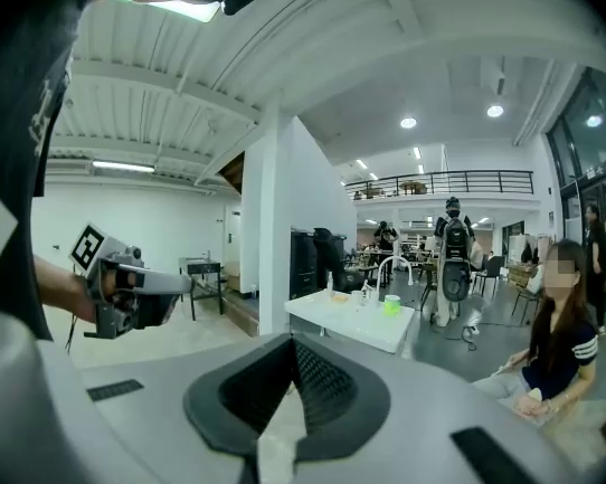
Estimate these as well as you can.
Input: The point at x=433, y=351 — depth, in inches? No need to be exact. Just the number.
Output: 46
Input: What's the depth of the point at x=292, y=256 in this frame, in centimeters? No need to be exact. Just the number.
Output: 208
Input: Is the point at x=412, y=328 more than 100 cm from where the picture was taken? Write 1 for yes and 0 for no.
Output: 1
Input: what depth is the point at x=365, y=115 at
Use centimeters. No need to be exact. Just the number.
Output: 520
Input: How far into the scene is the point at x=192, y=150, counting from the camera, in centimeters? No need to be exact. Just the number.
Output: 263
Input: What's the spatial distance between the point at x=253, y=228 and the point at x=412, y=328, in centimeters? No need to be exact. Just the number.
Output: 249
